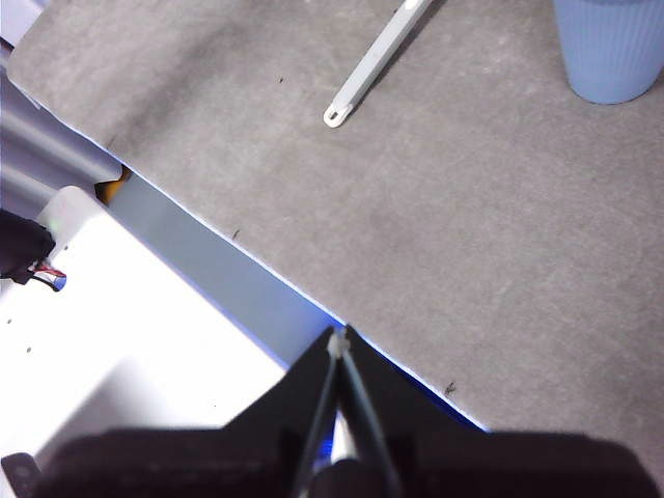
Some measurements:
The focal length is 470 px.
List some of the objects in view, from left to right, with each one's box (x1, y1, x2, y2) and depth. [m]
1. white plastic strip: [324, 0, 433, 128], 0.403 m
2. blue plastic cup: [554, 0, 664, 104], 0.270 m

